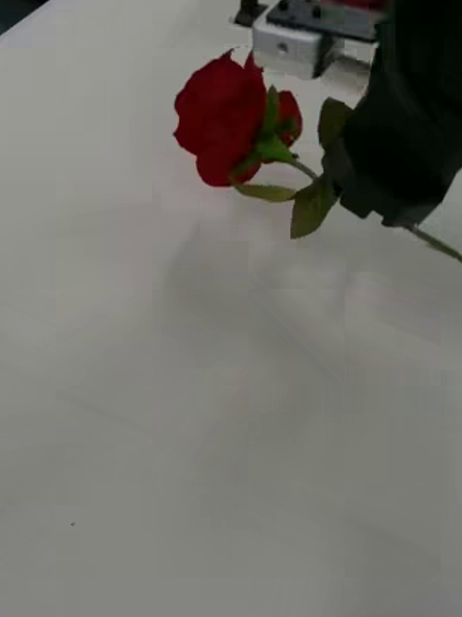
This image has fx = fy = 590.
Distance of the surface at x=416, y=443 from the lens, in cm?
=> 39cm
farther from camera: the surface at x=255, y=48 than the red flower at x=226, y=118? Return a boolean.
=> False
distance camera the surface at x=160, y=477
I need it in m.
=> 0.35m
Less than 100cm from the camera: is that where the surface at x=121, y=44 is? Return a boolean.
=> True
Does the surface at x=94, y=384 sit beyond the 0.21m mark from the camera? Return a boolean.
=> True
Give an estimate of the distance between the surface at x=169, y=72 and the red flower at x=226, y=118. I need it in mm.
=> 252mm
